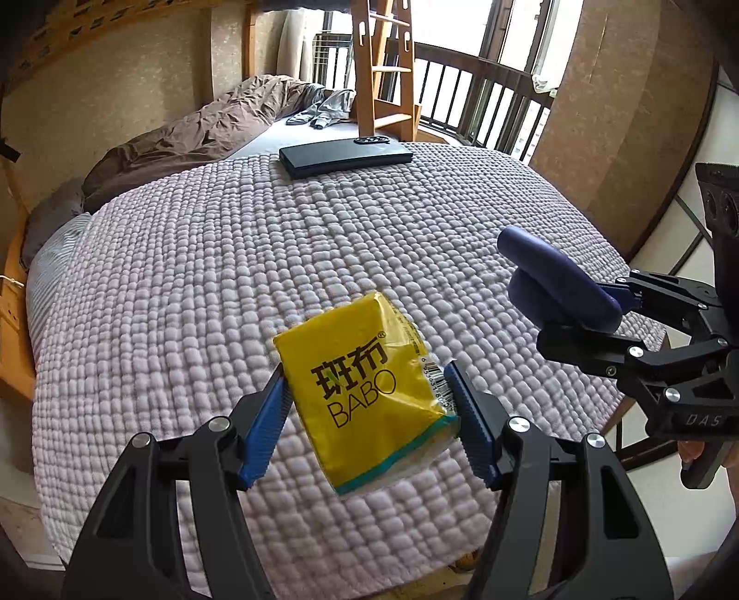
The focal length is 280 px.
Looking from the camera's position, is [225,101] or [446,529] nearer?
[446,529]

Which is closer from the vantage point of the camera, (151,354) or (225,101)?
(151,354)

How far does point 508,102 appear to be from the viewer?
48.62 inches

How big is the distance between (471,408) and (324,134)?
1605 mm

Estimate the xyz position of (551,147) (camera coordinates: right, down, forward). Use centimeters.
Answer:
(81.7, -68.2, 92.0)

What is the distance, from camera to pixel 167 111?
4.581ft

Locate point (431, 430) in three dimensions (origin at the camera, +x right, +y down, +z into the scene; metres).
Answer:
(0.022, 0.043, 0.086)

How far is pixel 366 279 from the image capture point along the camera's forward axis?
206 mm

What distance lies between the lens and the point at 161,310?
168 mm

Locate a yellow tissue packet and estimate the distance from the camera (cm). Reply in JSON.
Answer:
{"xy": [365, 394], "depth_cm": 9.6}

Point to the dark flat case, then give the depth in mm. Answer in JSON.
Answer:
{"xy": [346, 158], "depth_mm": 298}

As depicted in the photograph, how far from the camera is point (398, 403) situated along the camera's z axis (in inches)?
3.65

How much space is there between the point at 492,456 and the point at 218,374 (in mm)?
149

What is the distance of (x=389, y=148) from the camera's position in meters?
0.33

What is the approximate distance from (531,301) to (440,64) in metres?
2.23

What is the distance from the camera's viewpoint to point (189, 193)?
10.13 inches

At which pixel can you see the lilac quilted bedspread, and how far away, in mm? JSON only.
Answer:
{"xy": [194, 257], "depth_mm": 202}

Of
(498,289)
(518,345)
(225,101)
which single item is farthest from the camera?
(225,101)

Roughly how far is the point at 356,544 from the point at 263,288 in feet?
0.56

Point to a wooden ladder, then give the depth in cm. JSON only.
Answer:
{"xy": [383, 70], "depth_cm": 94.3}

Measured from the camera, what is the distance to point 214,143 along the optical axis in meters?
1.12
